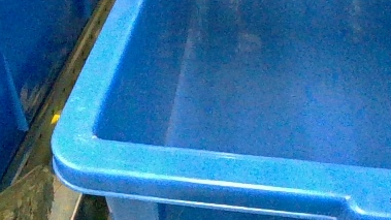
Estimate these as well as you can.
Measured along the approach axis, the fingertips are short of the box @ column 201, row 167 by 0.04 metres.
